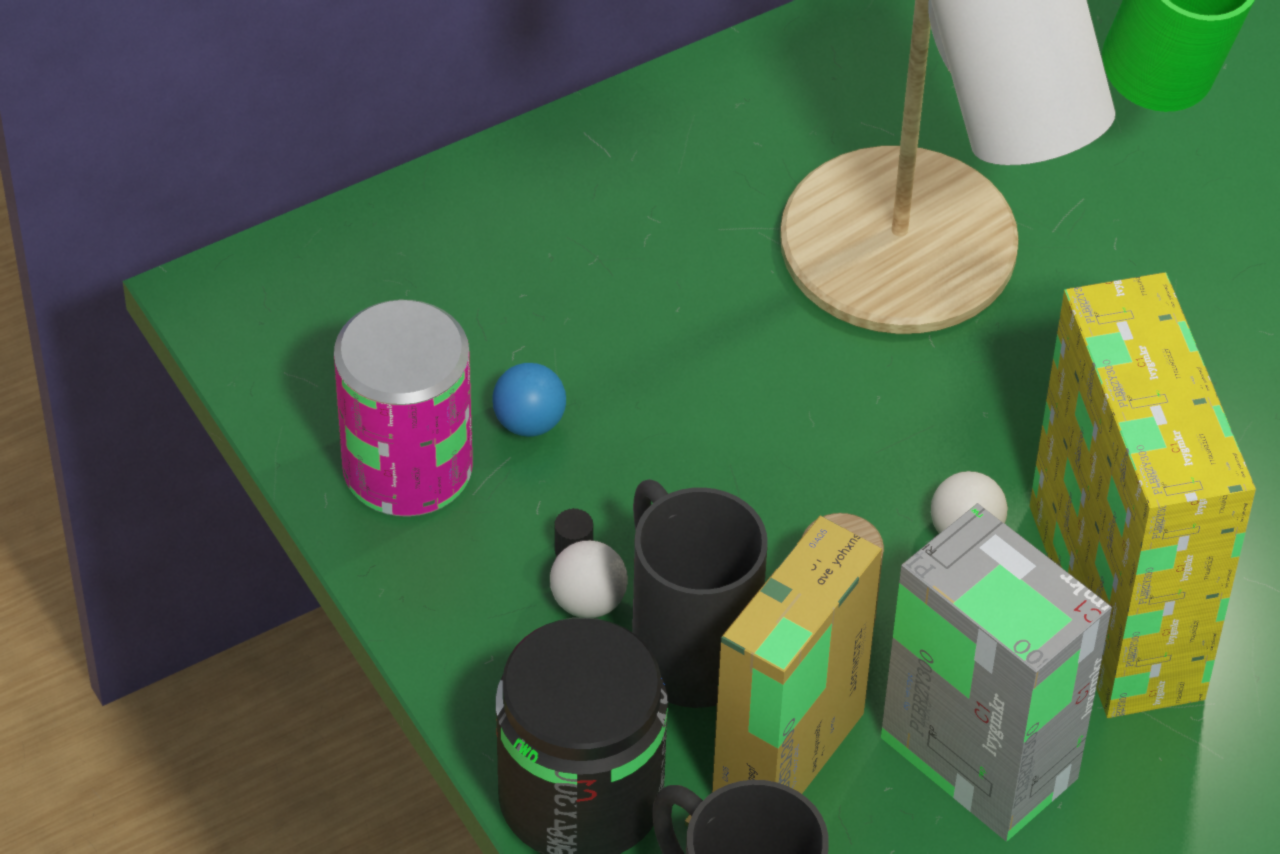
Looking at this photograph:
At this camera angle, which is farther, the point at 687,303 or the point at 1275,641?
the point at 687,303

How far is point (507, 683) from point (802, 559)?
16.4cm

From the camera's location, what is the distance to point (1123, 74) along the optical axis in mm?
2103

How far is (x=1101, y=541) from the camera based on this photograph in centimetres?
200.6

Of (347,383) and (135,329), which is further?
(135,329)

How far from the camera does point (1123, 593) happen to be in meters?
1.981

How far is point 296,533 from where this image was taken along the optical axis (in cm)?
212.5

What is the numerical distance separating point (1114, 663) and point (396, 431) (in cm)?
41.0

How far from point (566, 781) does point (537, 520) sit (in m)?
0.243

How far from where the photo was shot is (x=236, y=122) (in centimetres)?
242.5

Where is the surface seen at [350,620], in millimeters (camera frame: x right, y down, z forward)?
(-160, 107, 2089)

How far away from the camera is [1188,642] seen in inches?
79.29

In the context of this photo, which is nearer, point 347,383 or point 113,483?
point 347,383

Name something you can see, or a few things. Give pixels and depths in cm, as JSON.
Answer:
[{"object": "cap", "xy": [572, 528], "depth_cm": 210.0}, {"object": "ball", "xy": [529, 399], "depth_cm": 213.9}]

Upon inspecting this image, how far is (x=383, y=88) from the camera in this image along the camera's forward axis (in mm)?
2478

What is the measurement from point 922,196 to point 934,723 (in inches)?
16.02

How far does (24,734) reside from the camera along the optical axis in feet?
9.175

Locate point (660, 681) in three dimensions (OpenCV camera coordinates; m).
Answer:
(0.011, 0.130, 1.935)
